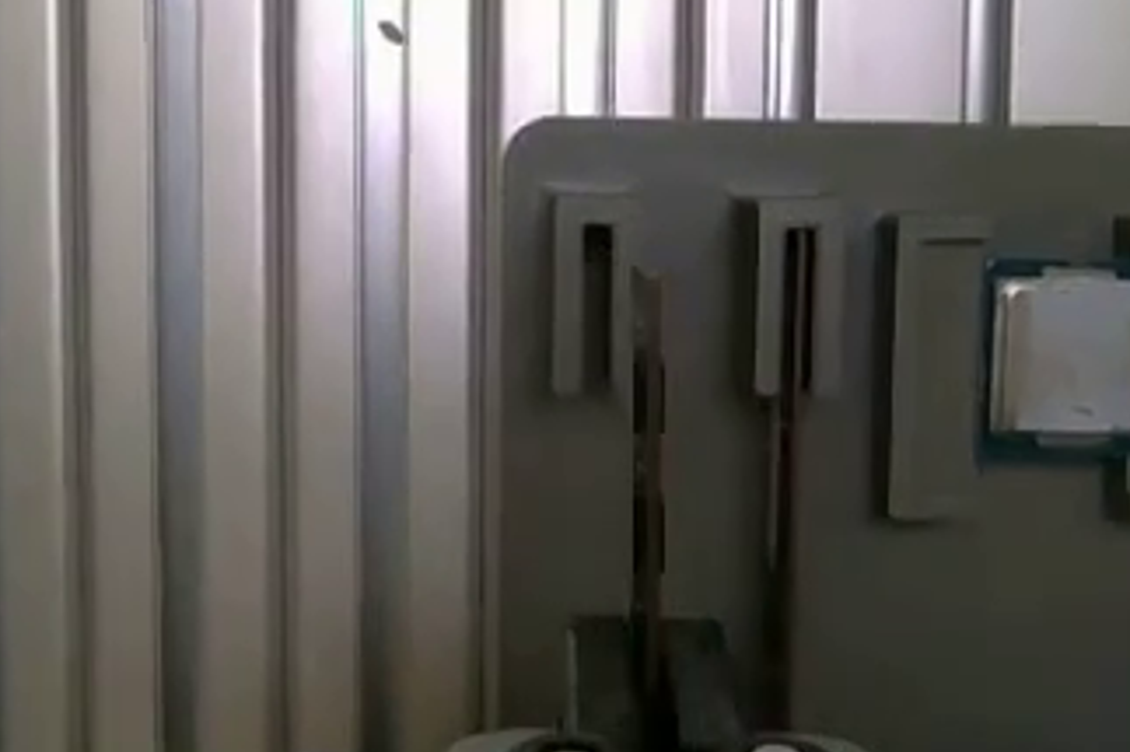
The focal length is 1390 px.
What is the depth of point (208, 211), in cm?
26.8
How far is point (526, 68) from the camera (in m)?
0.269
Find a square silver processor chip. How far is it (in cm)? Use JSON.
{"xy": [1072, 327], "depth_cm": 25.9}
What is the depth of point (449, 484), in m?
0.274
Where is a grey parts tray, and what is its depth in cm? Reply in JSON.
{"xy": [1110, 617], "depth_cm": 27.5}
